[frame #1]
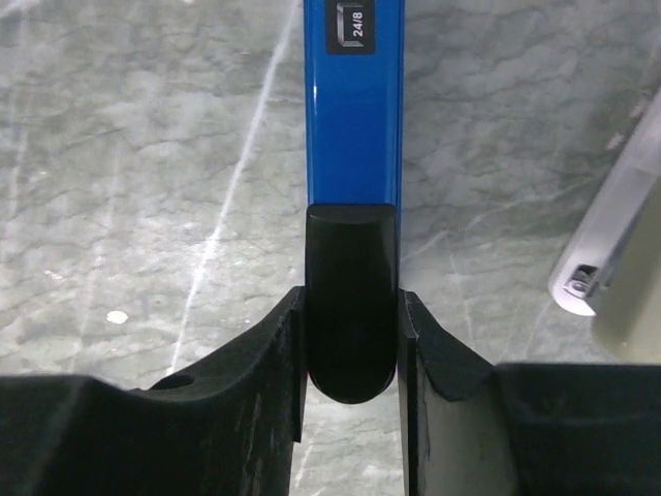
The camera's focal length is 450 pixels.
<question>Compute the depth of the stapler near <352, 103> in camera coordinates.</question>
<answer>4.7 inches</answer>
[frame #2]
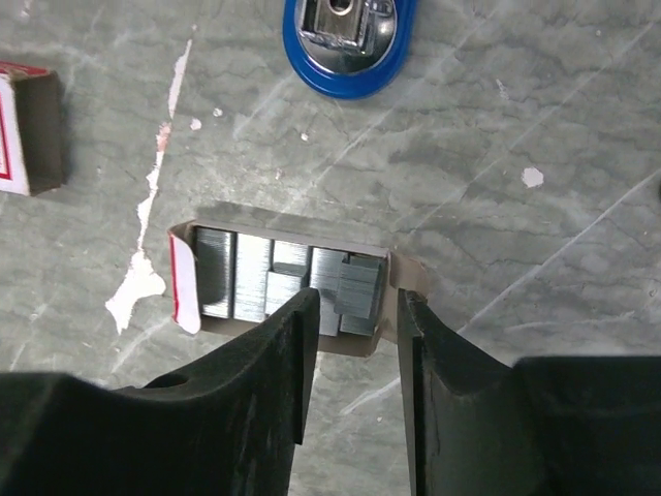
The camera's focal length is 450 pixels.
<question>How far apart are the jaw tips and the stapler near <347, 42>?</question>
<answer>3.1 inches</answer>
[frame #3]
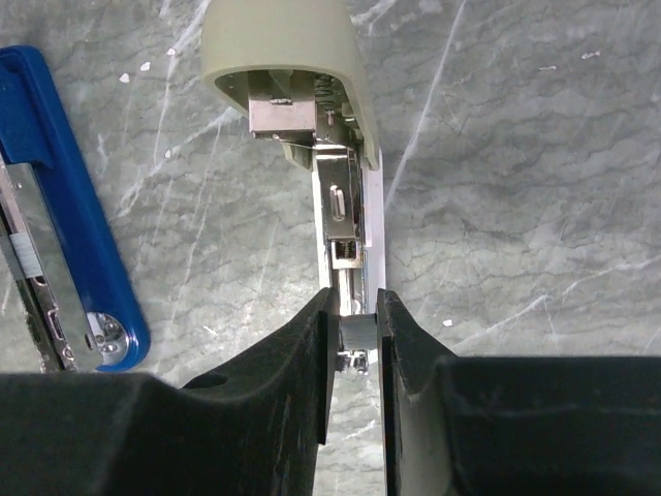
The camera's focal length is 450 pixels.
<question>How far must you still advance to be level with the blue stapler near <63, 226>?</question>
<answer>2.1 inches</answer>
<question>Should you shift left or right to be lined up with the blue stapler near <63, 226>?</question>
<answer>left</answer>
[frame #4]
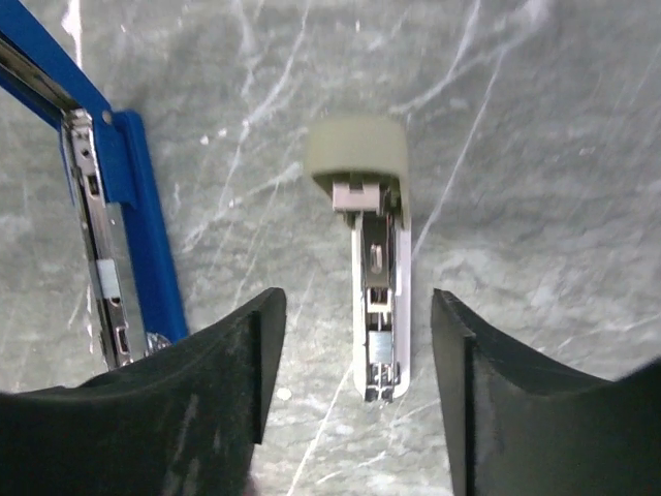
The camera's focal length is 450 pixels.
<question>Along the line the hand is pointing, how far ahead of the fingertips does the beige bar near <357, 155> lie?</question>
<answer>0.4 inches</answer>
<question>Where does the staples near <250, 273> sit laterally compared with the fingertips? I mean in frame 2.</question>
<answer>1.5 inches to the left</answer>
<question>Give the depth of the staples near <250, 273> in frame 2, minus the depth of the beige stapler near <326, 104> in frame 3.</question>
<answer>2.4 inches</answer>
